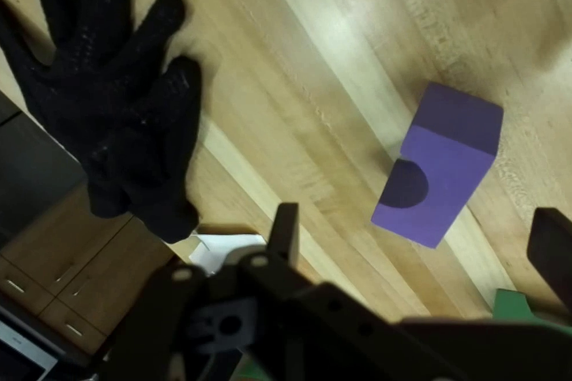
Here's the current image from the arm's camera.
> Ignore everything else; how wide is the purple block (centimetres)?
~3.7 centimetres
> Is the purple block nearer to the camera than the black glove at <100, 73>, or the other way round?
the purple block
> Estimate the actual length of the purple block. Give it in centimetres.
~8.0 centimetres
